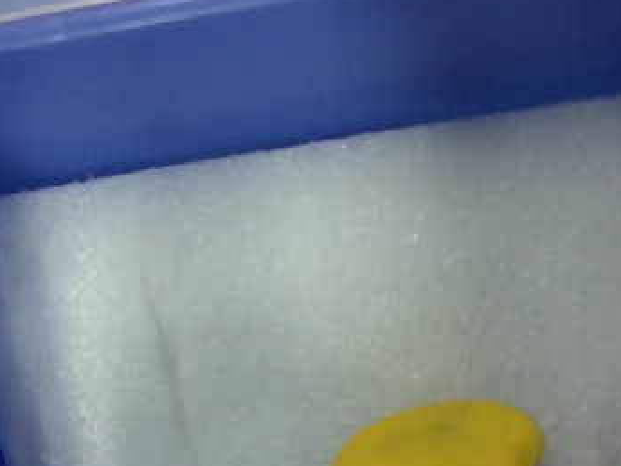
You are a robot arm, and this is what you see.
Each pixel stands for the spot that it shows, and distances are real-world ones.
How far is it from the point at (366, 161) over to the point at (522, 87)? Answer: 3.4 centimeters
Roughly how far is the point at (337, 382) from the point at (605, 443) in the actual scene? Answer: 5.8 centimeters
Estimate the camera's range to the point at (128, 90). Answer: 15.3 centimeters
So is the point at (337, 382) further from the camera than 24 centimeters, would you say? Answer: no
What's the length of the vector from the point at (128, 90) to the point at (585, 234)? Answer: 9.5 centimeters
